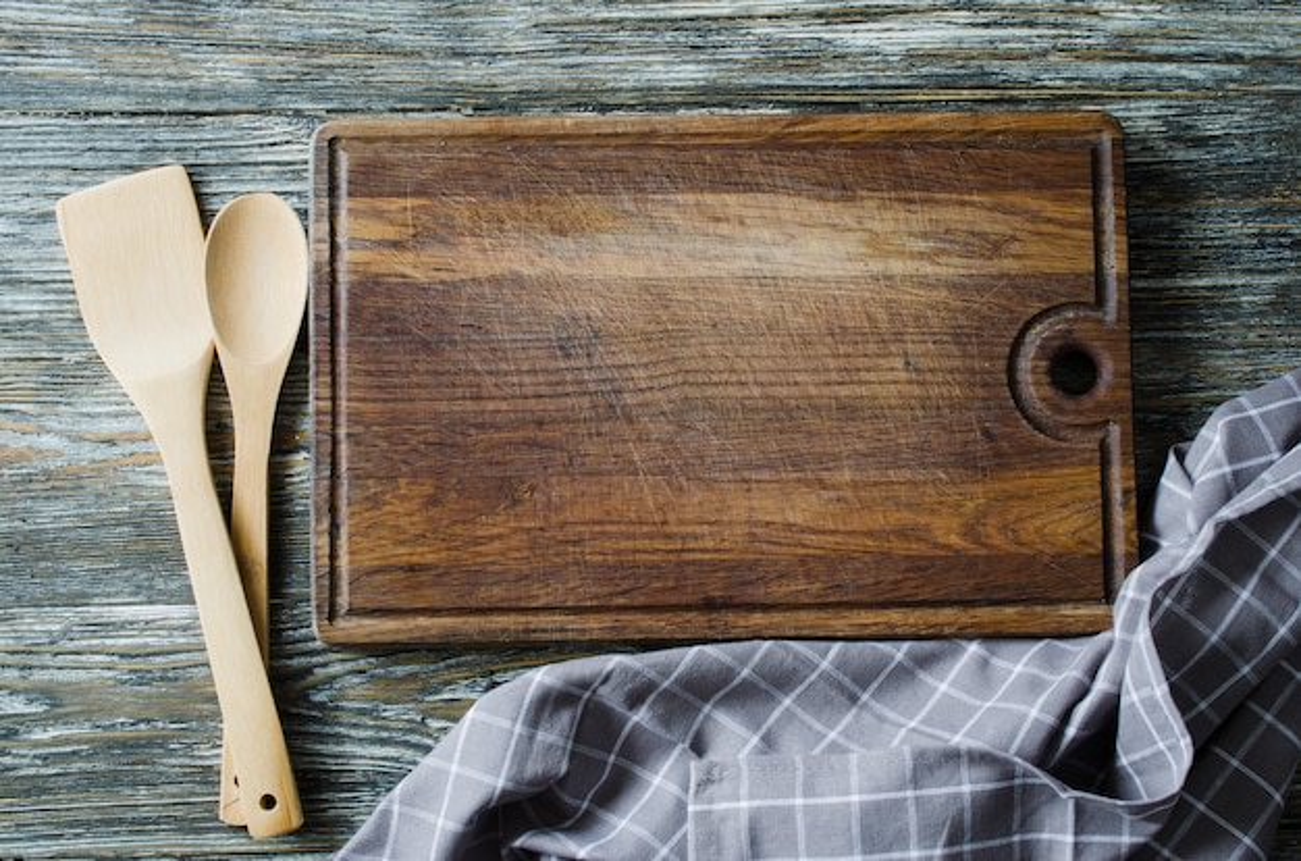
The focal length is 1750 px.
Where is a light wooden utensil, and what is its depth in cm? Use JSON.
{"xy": [169, 398], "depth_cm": 78.2}
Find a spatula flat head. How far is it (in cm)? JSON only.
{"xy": [140, 271], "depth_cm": 78.5}
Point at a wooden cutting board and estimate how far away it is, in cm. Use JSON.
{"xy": [718, 375], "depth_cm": 78.5}
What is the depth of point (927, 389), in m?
0.786
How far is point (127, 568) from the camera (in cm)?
79.3
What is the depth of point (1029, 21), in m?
0.816
